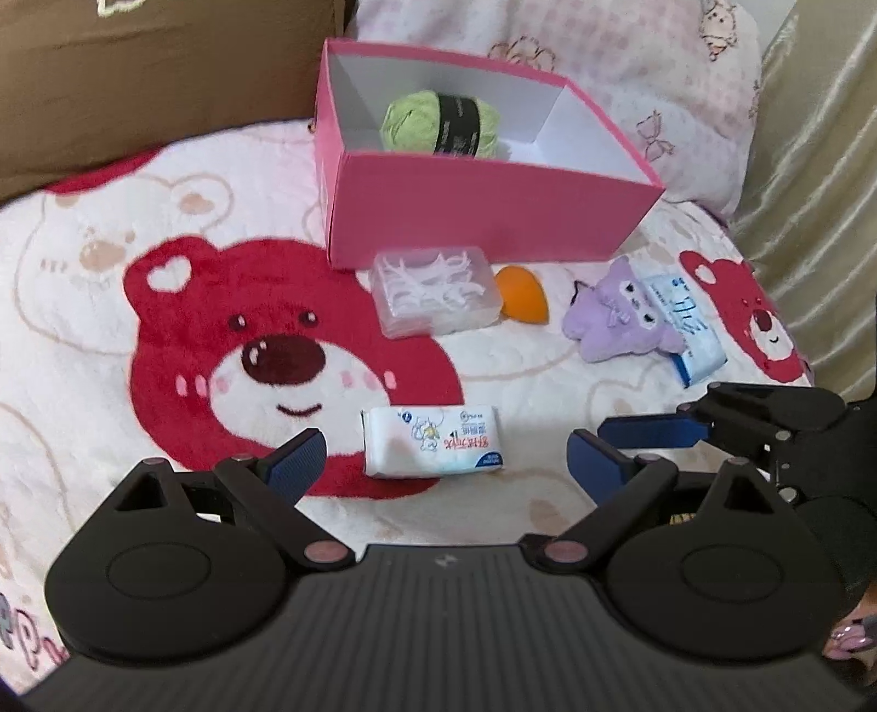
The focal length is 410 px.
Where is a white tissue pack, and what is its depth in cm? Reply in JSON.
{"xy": [433, 440], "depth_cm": 23.6}
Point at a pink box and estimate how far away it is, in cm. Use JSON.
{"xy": [483, 220], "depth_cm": 29.3}
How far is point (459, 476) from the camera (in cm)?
24.4
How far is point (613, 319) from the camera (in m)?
0.311
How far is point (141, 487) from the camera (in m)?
0.071
